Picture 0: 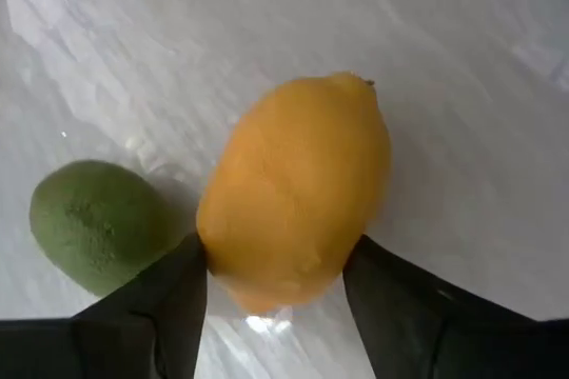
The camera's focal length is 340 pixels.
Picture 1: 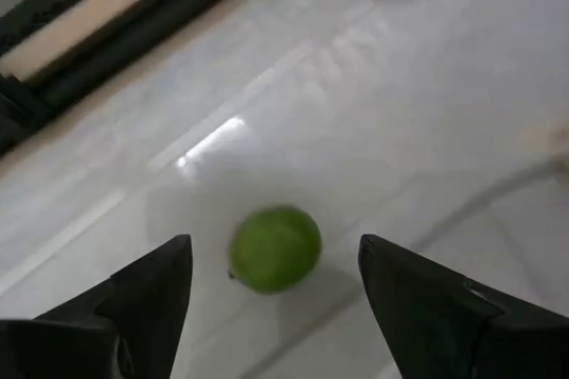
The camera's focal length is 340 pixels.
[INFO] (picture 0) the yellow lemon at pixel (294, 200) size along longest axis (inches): 3
